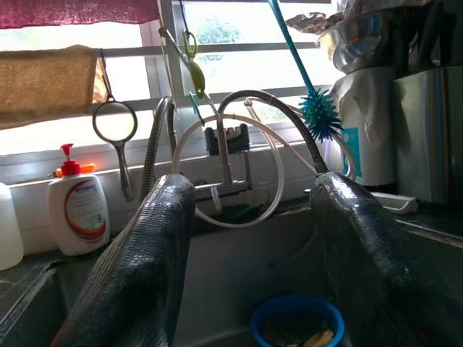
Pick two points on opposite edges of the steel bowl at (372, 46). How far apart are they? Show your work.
Actual span ≈ 9.4 cm
Edges: (367, 14), (376, 65)
Span in pixels = √((376 − 367)² + (65 − 14)²) = 52 px
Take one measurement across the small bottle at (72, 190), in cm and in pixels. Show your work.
Actual span ≈ 18.1 cm
Edges: (63, 145), (86, 252)
Span in pixels = √((86 − 63)² + (252 − 145)²) = 109 px
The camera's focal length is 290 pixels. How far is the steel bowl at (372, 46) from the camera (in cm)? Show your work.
Distance = focal length × actual span / span in pixels = 290 × 9.4 / 52 = 52.4 cm
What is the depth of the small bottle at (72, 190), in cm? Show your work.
Distance = focal length × actual span / span in pixels = 290 × 18.1 / 109 = 48.2 cm
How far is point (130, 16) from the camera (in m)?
0.53
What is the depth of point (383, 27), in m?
0.52
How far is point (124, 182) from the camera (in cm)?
54.7
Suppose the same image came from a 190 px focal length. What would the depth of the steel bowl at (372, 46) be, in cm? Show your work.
Distance = focal length × actual span / span in pixels = 190 × 9.4 / 52 = 34.3 cm
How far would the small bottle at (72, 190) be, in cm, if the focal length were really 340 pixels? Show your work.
Distance = focal length × actual span / span in pixels = 340 × 18.1 / 109 = 56.5 cm
